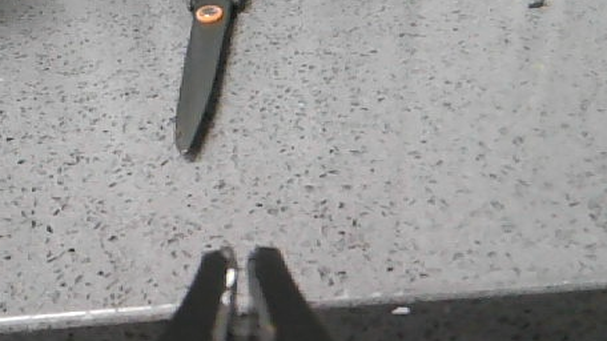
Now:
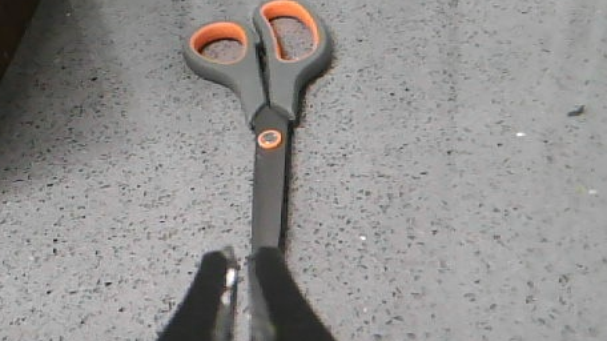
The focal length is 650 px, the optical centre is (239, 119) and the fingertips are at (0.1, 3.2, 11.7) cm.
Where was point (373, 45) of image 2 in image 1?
out of view
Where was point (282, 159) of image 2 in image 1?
[221, 35]
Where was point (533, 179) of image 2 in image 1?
[489, 57]
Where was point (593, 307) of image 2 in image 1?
[549, 164]
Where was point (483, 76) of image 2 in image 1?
out of view
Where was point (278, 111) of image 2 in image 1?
out of view
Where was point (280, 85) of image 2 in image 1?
out of view
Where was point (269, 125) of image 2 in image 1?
[210, 2]
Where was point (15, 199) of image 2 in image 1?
out of view
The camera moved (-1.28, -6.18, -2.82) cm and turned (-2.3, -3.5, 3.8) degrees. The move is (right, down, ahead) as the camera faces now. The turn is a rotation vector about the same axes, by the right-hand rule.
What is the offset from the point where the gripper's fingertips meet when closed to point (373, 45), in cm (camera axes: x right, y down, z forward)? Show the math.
Match in image 1: out of view, so can't triangulate
Estimated depth ≈ 34.8 cm
Right of the camera = (x - centre x) × depth / focal length = (373 - 239) × 34.8 / 650 = 7.2 cm
Down from the camera = (y - centre y) × depth / focal length = (45 - 119) × 34.8 / 650 = -4.0 cm
Offset = (right, down, depth) - fingertips = (7.2, -4.0, 34.8) - (0.1, 3.2, 11.7) = (7.1, -7.2, 23.1) cm
Between the fingers? no
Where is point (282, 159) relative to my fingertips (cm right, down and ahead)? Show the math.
Match in image 1: (221, 35)
Lens distortion: small
Without the rotation = (221, 35) rotated by (2.3, 3.5, -3.8) degrees = (254, 8)
Disparity in y = 8 - 159 = -151 px
Pixels from centre = 8 - 119 = -111 px
Depth = (focal length × move down - pixels from centre × move ahead) / disparity = (650 × (-6.18) - (-111) × (-2.82)) / (-151) = (-4017 - 313.02) / (-151) = -4330.02 / (-151) = 28.7 cm
Right of the camera = (x - centre x) × depth / focal length = (282 - 239) × 28.7 / 650 = 1.9 cm
Down from the camera = (y - centre y) × depth / focal length = (159 - 119) × 28.7 / 650 = 1.8 cm
Offset = (right, down, depth) - fingertips = (1.9, 1.8, 28.7) - (0.1, 3.2, 11.7) = (1.8, -1.4, 17.0) cm
Between the fingers? no
